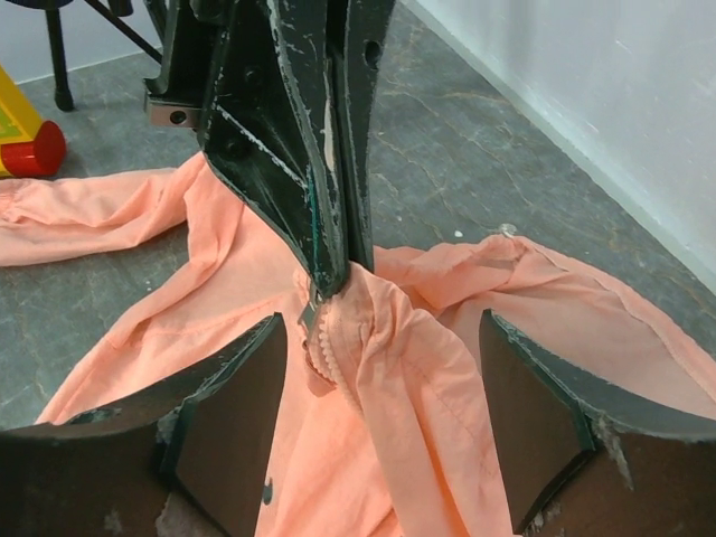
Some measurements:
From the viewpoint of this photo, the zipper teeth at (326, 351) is 175 mm away.
